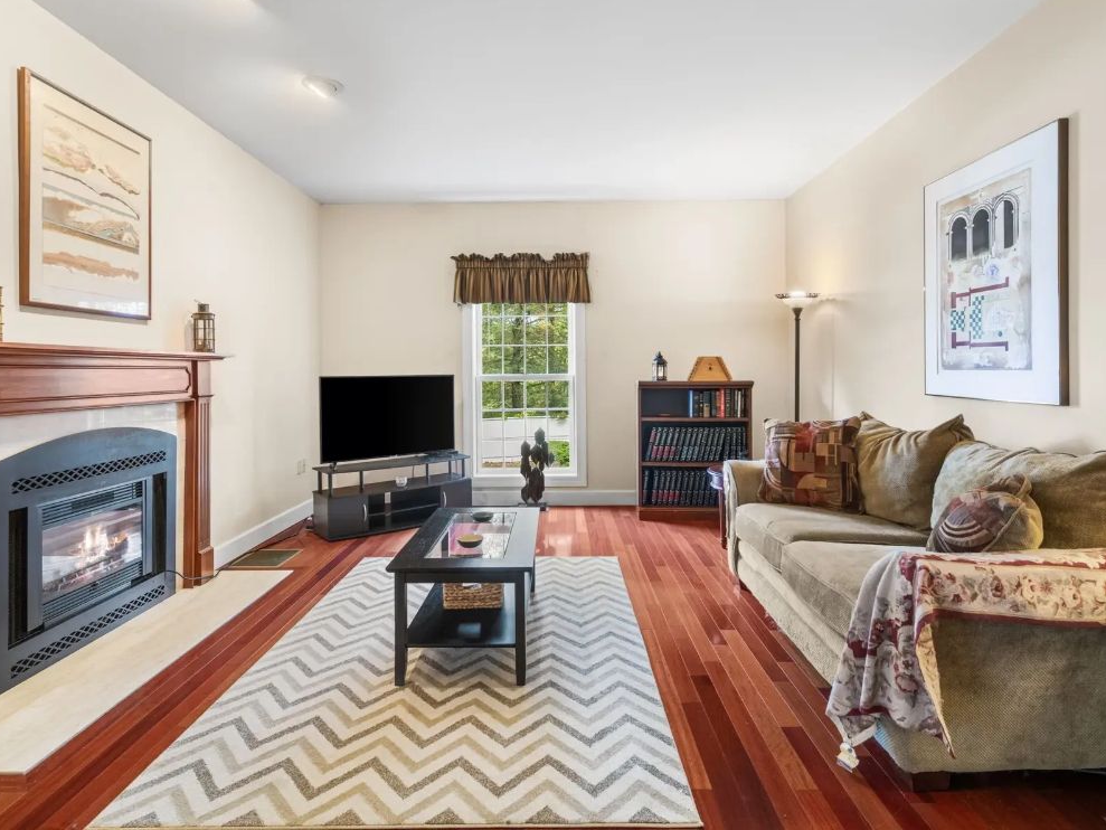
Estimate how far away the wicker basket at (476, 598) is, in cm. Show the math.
Endpoints: (442, 596), (503, 596)
Actual size ≈ 27.6 cm
Size in pixels = 503 - 442 = 61 px
Focal length ≈ 590 px
Depth = focal length * actual size / size in pixels = 590 * 27.6 / 61 = 267.0 cm
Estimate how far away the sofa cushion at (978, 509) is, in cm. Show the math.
Endpoints: (927, 539), (1043, 535)
Actual size ≈ 36.6 cm
Size in pixels = sqrt((1043 - 927)^2 + (539 - 535)^2) = 116 px
Depth = focal length * actual size / size in pixels = 590 * 36.6 / 116 = 186.2 cm
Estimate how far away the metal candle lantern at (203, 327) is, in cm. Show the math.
Endpoints: (203, 302), (203, 352)
Actual size ≈ 29.2 cm
Size in pixels = 352 - 302 = 50 px
Depth = focal length * actual size / size in pixels = 590 * 29.2 / 50 = 344.6 cm
